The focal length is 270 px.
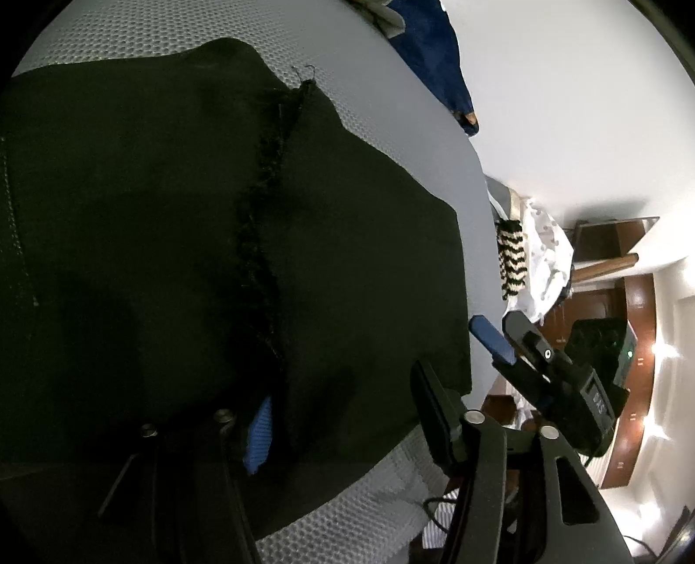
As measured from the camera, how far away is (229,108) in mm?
98

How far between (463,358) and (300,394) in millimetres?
188

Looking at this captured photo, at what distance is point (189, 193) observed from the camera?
0.283 ft

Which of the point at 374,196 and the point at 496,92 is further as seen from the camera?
the point at 496,92

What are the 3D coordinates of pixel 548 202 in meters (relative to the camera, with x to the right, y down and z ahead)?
(0.940, -0.388, 0.976)

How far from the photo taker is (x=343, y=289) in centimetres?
14.0

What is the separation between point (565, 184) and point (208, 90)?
1245mm

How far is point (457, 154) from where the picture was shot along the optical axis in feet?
1.45

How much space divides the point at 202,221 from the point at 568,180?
1.24 meters

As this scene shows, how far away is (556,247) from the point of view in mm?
1030

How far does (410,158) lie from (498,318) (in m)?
0.41

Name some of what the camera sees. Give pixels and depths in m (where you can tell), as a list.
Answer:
- grey mesh mattress (392, 107)
- white cloth (549, 260): 1.059 m
- black-and-cream striped cloth (512, 260): 0.783 m

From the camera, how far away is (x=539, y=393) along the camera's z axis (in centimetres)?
18.8

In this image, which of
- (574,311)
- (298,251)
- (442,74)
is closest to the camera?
(298,251)

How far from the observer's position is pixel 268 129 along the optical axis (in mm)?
115

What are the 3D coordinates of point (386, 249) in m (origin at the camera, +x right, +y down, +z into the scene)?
(0.025, -0.021, 0.172)

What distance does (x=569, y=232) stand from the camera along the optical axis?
1.16 meters

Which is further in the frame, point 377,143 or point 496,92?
point 496,92
